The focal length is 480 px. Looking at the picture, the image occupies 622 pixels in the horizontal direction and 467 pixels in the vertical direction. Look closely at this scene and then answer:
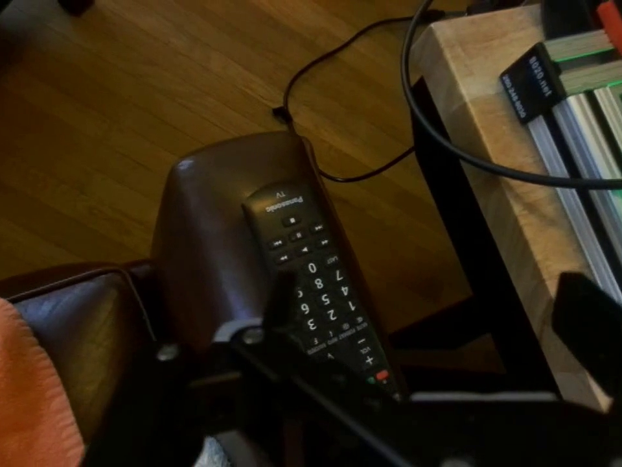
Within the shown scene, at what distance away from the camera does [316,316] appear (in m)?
0.297

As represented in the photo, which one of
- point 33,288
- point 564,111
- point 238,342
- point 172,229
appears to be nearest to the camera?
point 238,342

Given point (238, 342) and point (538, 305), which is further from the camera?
point (538, 305)

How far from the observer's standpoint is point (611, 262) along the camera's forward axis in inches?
11.14

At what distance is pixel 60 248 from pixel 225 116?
416 mm

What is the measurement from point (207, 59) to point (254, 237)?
2.868ft

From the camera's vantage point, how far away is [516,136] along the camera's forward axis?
0.998ft

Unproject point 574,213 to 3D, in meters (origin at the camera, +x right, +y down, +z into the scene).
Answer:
(0.165, -0.013, 0.290)

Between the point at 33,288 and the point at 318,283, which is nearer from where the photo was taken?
the point at 318,283

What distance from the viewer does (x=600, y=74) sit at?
29.1cm

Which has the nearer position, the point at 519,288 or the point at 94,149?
the point at 519,288

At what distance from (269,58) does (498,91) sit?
890mm

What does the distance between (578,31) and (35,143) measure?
36.08 inches

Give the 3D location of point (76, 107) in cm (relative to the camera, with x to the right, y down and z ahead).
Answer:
(-45.7, -24.5, 95.3)

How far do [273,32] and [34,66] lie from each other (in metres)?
0.508

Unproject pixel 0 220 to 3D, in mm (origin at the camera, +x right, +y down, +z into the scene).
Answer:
(-544, -22, 863)

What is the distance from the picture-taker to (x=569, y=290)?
0.475 ft

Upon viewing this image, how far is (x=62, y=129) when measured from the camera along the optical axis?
933 mm

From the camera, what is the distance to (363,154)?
113.5 centimetres

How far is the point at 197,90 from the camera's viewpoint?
1.036 meters

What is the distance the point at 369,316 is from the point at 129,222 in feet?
2.369

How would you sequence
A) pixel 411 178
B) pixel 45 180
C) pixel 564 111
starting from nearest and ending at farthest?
1. pixel 564 111
2. pixel 45 180
3. pixel 411 178

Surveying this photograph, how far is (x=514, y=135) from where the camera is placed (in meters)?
0.304
